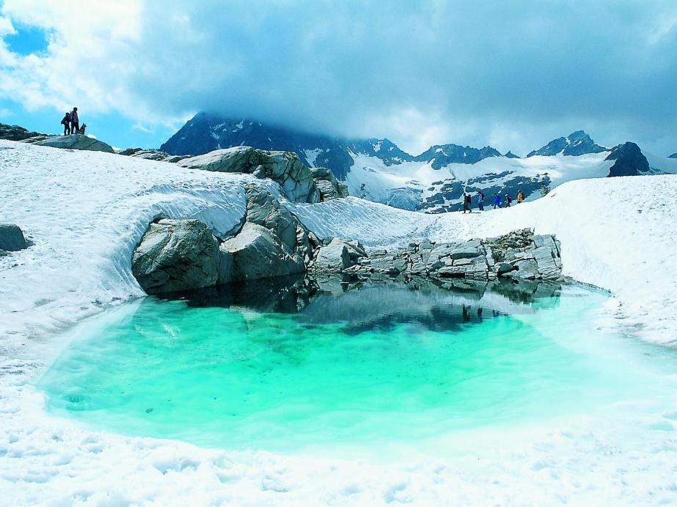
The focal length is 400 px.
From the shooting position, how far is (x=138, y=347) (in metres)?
10.4

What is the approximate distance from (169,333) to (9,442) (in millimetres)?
7051

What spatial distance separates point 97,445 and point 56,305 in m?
8.59

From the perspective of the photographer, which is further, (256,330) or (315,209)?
(315,209)

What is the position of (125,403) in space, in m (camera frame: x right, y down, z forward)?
(-3.85, 2.72, 7.25)

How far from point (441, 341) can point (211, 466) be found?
8353 millimetres

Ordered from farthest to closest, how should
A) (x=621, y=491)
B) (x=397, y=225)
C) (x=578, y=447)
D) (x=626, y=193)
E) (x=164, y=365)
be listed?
(x=397, y=225), (x=626, y=193), (x=164, y=365), (x=578, y=447), (x=621, y=491)

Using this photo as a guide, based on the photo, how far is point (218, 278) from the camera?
20881mm

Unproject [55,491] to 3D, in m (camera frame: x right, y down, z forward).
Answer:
(-2.88, 2.43, 4.09)

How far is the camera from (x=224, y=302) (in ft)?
55.6

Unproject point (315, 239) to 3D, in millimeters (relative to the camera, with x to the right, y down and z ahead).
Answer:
(-1835, -1109, 32387)

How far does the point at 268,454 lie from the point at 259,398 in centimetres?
258

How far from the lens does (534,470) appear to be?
4.62 metres

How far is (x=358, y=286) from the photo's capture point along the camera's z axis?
2332 cm

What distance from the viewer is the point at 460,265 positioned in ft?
89.7

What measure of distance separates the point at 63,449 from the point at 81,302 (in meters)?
9.44

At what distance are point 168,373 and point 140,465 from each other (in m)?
4.39

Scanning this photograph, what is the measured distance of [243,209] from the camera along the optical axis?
2787 cm

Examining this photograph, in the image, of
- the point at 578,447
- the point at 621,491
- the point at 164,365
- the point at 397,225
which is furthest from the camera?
the point at 397,225

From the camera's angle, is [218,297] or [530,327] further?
[218,297]

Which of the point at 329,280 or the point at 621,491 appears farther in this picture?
the point at 329,280

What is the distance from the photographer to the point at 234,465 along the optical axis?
4.92m

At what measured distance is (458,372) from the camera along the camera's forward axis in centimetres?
927
